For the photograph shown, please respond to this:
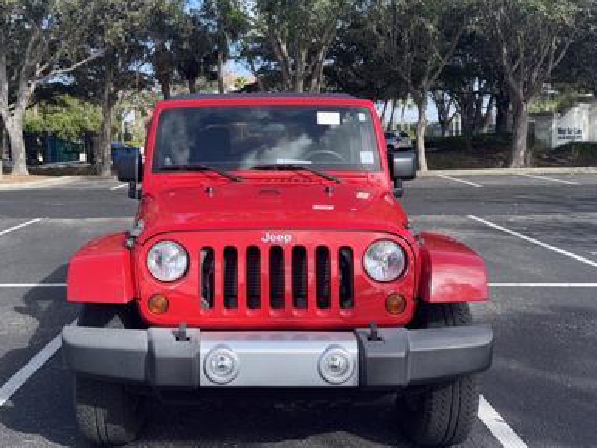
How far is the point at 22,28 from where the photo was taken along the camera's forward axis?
27143 millimetres

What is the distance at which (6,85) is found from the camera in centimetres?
2840

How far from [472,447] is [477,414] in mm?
212

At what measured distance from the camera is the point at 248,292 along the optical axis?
353 centimetres

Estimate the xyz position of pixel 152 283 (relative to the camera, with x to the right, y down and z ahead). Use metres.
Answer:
(-0.68, 0.28, 3.51)

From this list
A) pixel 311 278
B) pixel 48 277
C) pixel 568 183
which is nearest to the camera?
pixel 311 278

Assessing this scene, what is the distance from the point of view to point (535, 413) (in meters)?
4.60

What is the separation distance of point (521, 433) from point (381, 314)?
1.29m

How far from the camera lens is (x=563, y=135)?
49.7 m

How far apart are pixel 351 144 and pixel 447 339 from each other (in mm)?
1717

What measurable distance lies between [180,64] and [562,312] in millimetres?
28537

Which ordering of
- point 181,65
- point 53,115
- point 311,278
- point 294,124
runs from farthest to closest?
point 53,115 > point 181,65 > point 294,124 > point 311,278

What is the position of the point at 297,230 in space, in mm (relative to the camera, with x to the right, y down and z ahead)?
(-6, 31, 3492)

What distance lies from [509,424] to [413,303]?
1.23 meters

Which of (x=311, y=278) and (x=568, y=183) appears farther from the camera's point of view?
(x=568, y=183)

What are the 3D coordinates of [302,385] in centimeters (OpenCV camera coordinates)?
(1, 67, 320)

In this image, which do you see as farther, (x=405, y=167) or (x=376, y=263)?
(x=405, y=167)

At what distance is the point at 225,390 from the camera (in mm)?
3271

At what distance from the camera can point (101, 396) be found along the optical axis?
369 centimetres

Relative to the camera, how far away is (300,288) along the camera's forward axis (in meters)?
3.53

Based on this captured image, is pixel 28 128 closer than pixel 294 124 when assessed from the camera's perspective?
No

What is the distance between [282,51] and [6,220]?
49.3 ft

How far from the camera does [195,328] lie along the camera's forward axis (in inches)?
135
